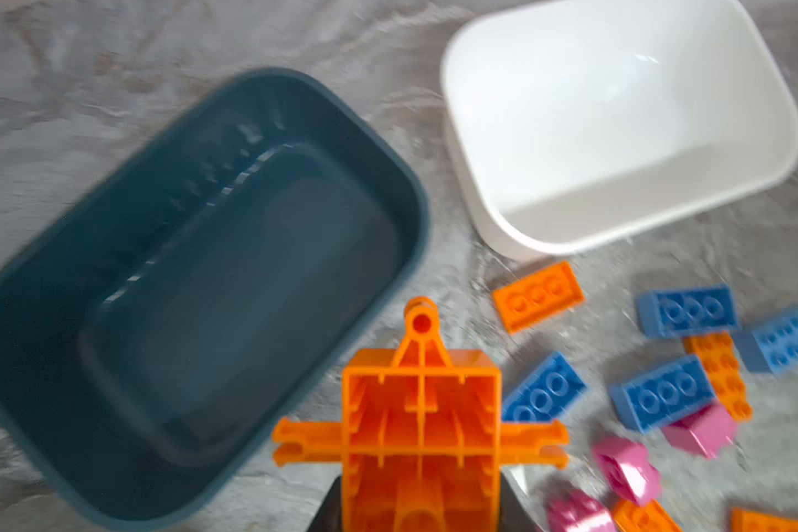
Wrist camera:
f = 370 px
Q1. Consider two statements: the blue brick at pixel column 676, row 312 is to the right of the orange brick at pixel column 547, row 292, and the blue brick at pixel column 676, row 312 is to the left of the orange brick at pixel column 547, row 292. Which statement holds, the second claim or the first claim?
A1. the first claim

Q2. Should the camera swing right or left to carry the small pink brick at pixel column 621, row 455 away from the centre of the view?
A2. left

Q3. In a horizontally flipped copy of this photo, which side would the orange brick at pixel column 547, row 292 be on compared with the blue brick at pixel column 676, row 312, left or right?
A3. right

